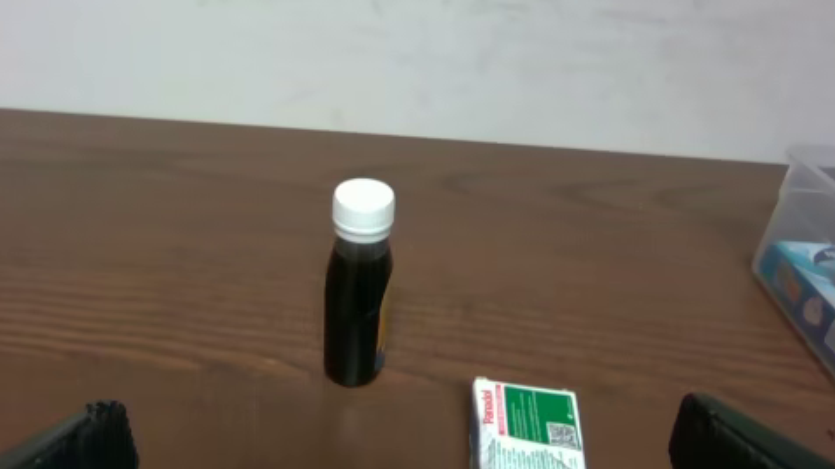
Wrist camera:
Sideways distance, fingertips to the small dark bottle?
Answer:
left 1.5 centimetres
sideways move needed to align with the green-and-white box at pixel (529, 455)?
A: right 6.2 centimetres
B: left 6.2 centimetres
Answer:
A: right 6.2 centimetres
you need to point at the green-and-white box - up or down in your camera picture?
A: down
B: up
Answer:
A: down
At what distance from the camera does the green-and-white box appear?
A: 126.7 centimetres
B: 24.8 centimetres
C: 42.8 centimetres
D: 73.6 centimetres
Answer:
B: 24.8 centimetres
